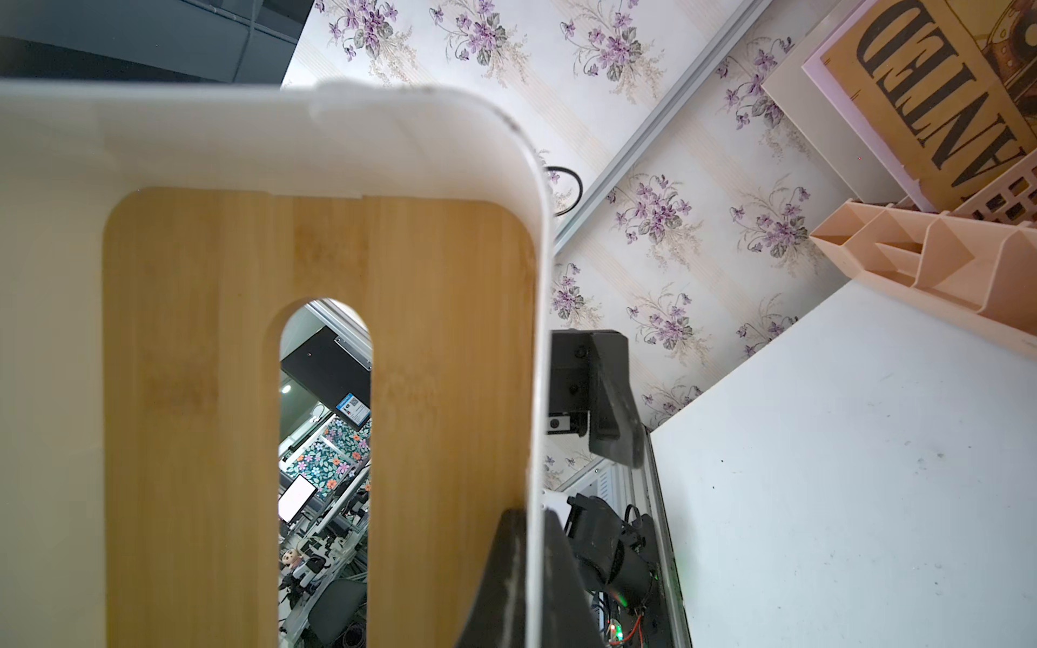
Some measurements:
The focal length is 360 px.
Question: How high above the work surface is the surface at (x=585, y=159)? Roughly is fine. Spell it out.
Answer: seventeen inches

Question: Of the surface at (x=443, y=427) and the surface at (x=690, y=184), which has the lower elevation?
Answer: the surface at (x=690, y=184)

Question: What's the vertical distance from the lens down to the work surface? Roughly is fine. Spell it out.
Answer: sixteen inches

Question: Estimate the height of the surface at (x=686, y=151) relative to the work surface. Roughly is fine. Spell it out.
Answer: twelve inches

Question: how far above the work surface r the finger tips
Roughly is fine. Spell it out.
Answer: fourteen inches

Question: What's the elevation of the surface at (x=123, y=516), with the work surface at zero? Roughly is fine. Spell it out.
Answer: eighteen inches

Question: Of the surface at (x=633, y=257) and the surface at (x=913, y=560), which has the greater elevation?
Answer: the surface at (x=633, y=257)

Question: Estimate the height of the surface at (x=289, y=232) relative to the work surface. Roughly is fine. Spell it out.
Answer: eighteen inches

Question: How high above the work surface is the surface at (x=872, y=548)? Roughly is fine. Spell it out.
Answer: zero inches

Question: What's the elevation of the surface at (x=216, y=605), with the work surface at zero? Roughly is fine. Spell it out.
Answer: sixteen inches

